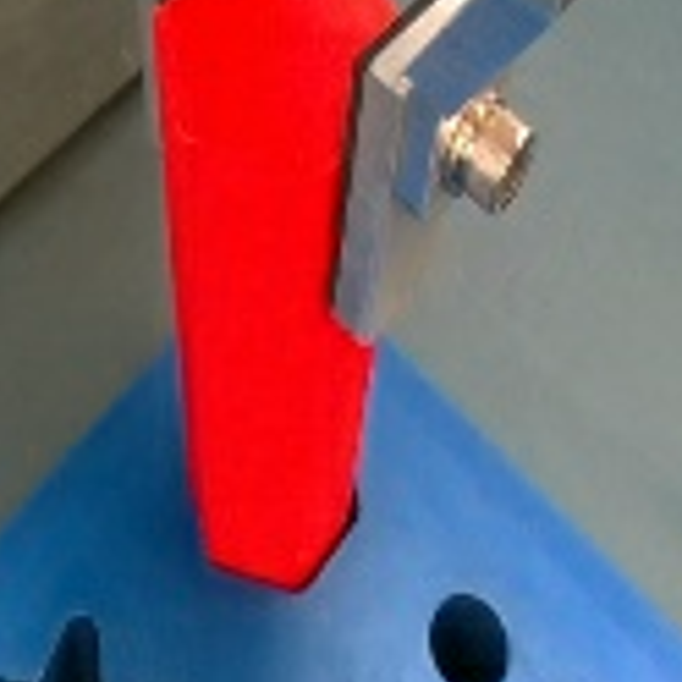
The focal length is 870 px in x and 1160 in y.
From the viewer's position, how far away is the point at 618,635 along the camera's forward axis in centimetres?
21.9

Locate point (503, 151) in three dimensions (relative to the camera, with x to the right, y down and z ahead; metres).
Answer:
(0.020, -0.018, 0.114)

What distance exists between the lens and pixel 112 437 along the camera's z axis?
221mm

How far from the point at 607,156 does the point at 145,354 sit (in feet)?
0.632

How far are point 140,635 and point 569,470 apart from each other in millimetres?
155

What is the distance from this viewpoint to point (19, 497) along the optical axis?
0.260 meters

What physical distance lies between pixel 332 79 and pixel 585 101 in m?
0.261

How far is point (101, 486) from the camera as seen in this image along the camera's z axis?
0.215 meters

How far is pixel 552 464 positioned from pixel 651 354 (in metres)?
0.054

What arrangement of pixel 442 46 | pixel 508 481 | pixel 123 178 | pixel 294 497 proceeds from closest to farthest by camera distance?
pixel 442 46 → pixel 294 497 → pixel 508 481 → pixel 123 178

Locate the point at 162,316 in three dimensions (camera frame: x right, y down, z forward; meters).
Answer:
(-0.062, -0.006, 0.293)

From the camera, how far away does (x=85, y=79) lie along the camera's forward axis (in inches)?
12.45

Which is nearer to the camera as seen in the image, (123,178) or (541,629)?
(541,629)

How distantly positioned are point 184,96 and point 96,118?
0.717 ft

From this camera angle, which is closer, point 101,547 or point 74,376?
point 101,547

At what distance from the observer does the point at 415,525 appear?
0.222 meters

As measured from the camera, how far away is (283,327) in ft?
0.474

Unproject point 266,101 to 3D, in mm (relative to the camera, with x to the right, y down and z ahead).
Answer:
(-11, -27, 128)

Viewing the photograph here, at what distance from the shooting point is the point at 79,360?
283mm

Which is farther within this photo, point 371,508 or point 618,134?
point 618,134

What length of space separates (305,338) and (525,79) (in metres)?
0.250

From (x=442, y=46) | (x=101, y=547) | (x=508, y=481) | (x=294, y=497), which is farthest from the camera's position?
(x=508, y=481)

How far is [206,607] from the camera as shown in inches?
8.10
